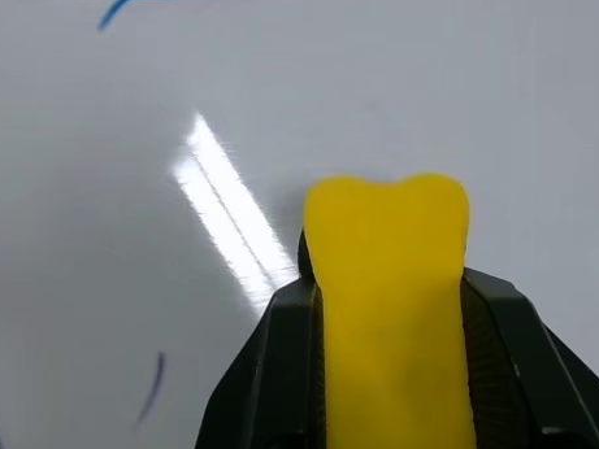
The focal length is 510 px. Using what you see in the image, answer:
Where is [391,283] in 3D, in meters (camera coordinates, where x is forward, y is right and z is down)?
(0.091, 0.017, 0.011)

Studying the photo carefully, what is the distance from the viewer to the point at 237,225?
117mm

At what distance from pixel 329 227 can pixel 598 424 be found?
0.054 m

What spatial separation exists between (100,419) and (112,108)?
0.071 m

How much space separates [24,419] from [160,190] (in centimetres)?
5.3

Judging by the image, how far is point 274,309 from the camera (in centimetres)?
8.1

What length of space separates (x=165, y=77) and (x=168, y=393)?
76 mm

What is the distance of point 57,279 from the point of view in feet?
0.360

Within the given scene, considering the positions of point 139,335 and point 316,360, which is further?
point 139,335

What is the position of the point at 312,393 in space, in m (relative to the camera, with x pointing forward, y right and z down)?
(0.065, 0.002, 0.022)

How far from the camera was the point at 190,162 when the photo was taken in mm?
122

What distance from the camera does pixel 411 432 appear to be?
3.08 inches

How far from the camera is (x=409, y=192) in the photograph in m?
0.100

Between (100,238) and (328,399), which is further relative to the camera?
(100,238)

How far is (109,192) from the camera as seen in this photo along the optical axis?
11.8 centimetres

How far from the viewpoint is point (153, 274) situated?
112 millimetres

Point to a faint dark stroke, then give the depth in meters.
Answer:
[160, 371], 0.104 meters

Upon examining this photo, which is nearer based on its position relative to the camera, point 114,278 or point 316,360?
point 316,360
